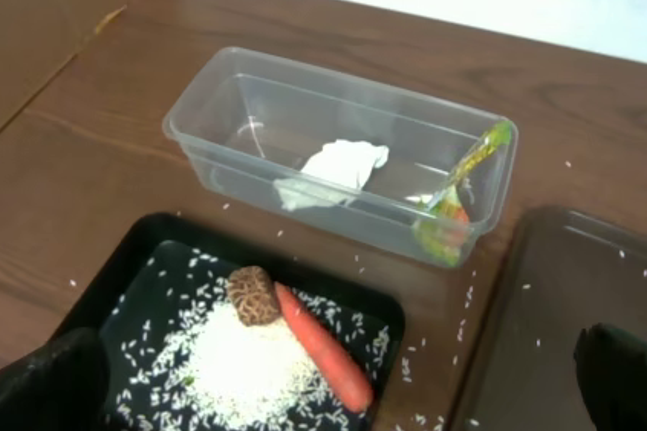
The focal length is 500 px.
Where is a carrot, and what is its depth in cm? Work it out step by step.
Pixel: (346, 379)
Edges: (276, 286), (366, 407)
Size in pixels = √((366 − 276)² + (407 − 286)²) = 151 px
Real size ≈ 13.1 cm
Distance = focal length × real size ÷ size in pixels = 500 × 13.1 ÷ 151 = 43.4 cm
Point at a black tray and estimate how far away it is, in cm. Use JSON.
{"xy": [162, 242], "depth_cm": 49.5}
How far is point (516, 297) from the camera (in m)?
0.46
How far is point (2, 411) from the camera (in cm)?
6.7
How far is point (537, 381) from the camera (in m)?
0.42
